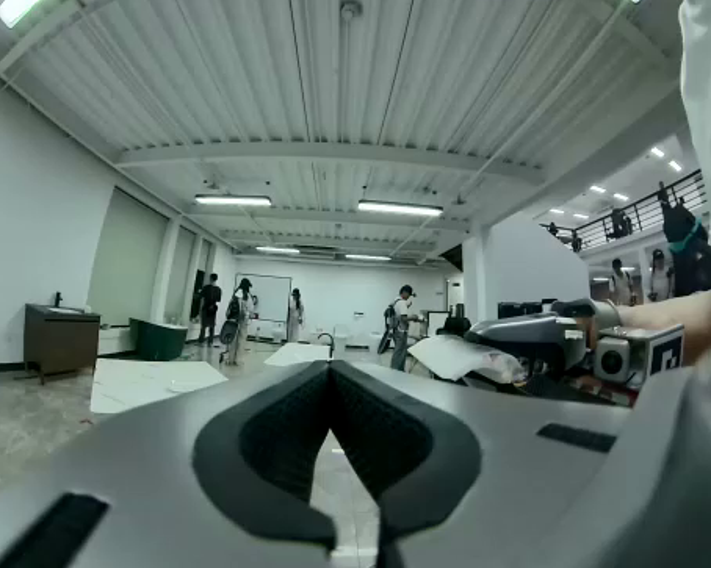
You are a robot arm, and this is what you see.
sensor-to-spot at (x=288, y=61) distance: 4.2 feet
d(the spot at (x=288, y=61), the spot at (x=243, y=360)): 16.2 feet
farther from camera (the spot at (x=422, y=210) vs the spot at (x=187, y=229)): the spot at (x=187, y=229)
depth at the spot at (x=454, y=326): 10.6 feet
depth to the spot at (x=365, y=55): 4.2 feet
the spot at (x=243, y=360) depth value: 14.7 feet
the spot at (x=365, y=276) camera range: 19.2 feet
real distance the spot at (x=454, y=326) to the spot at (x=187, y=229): 18.7 feet
